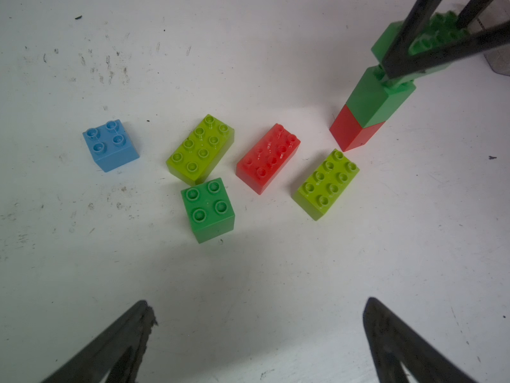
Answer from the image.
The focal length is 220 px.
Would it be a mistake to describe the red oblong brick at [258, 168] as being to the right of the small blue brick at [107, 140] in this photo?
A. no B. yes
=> A
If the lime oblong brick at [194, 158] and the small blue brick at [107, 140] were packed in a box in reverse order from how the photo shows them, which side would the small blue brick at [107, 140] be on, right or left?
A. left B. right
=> B
